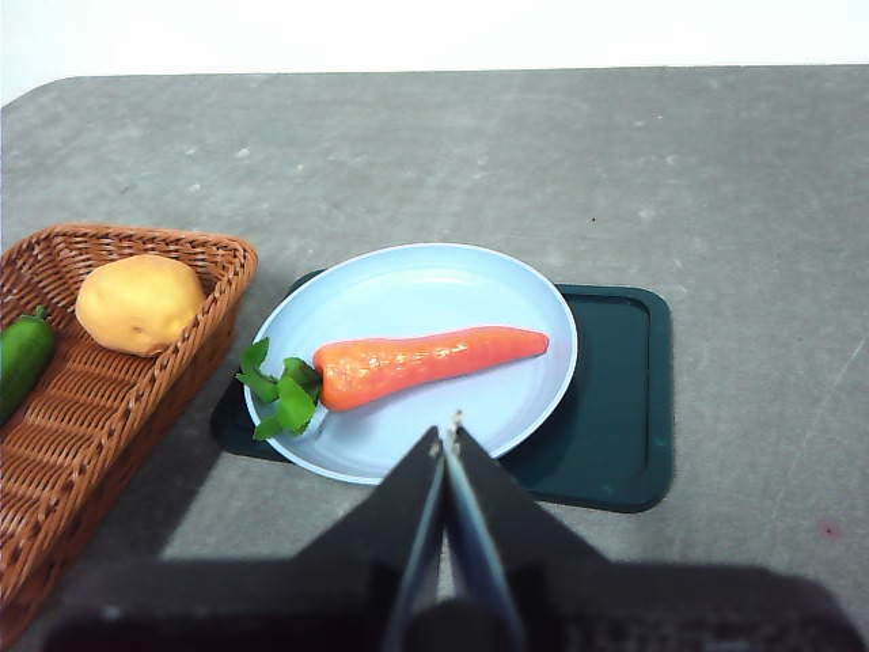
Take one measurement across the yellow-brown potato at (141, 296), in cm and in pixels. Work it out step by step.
Real size ≈ 6.5 cm
Edges: (127, 354), (152, 255)
Size in pixels = √((152 - 127)² + (354 - 255)²) = 102 px
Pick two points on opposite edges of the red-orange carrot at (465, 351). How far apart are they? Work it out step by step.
Real size ≈ 13.4 cm
Edges: (322, 380), (546, 335)
Size in pixels = √((546 - 322)² + (380 - 335)²) = 228 px
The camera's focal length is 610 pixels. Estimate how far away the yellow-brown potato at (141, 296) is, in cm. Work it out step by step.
Depth = focal length × real size / size in pixels = 610 × 6.5 / 102 = 38.9 cm
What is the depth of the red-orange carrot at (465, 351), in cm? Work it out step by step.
Depth = focal length × real size / size in pixels = 610 × 13.4 / 228 = 35.9 cm
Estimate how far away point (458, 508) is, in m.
0.105
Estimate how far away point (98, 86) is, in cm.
85.6
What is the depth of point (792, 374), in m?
0.354
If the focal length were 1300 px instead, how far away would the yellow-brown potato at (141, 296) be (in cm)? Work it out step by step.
Depth = focal length × real size / size in pixels = 1300 × 6.5 / 102 = 82.8 cm
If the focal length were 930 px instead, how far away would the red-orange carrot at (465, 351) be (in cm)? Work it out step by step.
Depth = focal length × real size / size in pixels = 930 × 13.4 / 228 = 54.7 cm
